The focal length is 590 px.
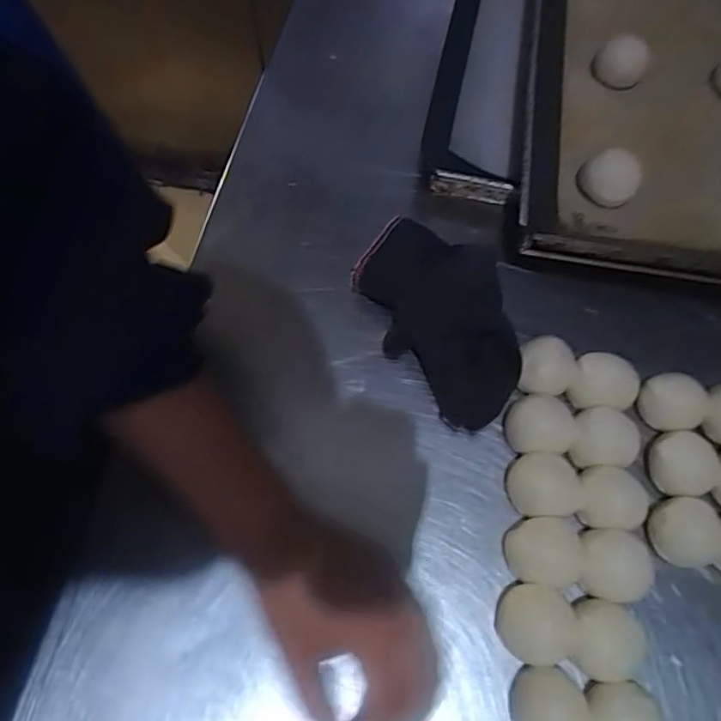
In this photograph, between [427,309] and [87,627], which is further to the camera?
[427,309]

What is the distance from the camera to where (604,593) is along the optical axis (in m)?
0.34

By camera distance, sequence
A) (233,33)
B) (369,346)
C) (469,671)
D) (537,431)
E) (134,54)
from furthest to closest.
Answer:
(134,54) > (233,33) > (369,346) > (537,431) > (469,671)

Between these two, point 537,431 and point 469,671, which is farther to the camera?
point 537,431

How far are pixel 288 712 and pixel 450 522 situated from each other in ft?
0.47

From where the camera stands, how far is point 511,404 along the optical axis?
1.297 ft

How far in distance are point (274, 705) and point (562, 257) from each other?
0.34 m

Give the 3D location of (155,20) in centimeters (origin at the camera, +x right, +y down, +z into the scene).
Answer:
(-38.9, -64.6, 111.6)

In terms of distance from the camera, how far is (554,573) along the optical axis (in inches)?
13.83

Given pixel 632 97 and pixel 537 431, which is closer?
pixel 537 431

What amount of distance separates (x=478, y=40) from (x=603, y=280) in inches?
11.17

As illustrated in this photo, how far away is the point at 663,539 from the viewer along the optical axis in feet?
1.16

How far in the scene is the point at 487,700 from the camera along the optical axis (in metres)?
0.33

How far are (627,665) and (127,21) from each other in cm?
130.9

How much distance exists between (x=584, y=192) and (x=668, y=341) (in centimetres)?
12.8

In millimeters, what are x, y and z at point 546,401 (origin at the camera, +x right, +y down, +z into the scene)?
(121, 27, 384)

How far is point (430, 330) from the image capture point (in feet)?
1.34

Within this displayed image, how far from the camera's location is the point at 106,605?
0.35 meters

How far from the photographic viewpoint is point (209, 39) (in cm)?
108.7

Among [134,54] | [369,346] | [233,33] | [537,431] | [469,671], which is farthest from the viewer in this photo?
[134,54]

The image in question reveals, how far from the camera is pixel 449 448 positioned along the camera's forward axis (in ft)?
1.28

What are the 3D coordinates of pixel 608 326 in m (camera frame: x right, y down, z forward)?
(0.192, -0.026, 0.453)

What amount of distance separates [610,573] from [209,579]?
0.24m
